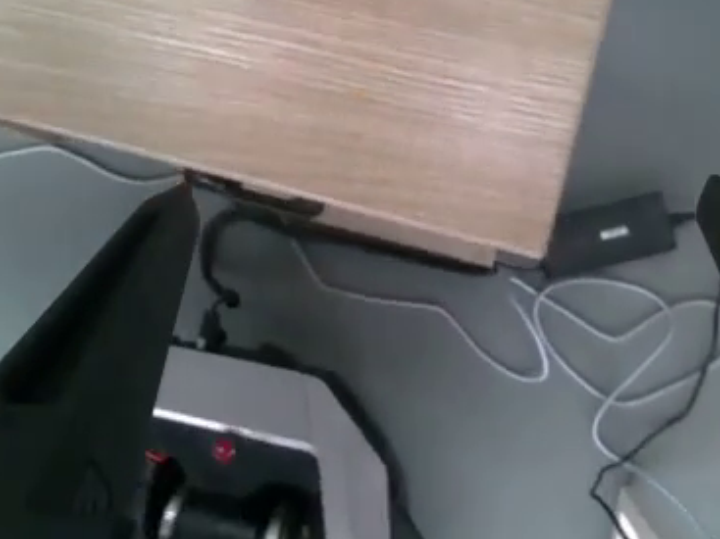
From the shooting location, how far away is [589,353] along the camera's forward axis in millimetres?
1014

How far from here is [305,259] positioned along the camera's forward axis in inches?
43.51

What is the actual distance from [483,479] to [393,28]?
0.84m

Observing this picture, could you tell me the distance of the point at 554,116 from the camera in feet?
1.08

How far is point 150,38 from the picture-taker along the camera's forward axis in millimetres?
375

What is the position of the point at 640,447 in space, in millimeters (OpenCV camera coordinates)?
(437, 277, 992)

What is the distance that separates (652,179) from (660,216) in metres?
0.07

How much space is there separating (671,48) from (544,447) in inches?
27.22

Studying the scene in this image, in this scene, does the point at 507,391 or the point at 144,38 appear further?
the point at 507,391

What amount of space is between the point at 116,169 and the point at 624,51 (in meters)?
0.92

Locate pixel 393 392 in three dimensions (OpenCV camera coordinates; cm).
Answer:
(5.6, 19.9, 106.1)

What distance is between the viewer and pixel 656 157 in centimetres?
101.8

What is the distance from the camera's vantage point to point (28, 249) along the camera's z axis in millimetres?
1201

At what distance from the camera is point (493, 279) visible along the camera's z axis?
1050 mm

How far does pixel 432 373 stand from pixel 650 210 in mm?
432

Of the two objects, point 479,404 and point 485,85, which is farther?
point 479,404

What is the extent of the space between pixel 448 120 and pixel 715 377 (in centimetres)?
85.6

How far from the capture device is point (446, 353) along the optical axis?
105.1 centimetres

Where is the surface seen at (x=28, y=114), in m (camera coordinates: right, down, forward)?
(-0.196, -0.092, 0.385)

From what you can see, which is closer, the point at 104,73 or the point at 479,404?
the point at 104,73

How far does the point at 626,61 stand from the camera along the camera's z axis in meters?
1.04
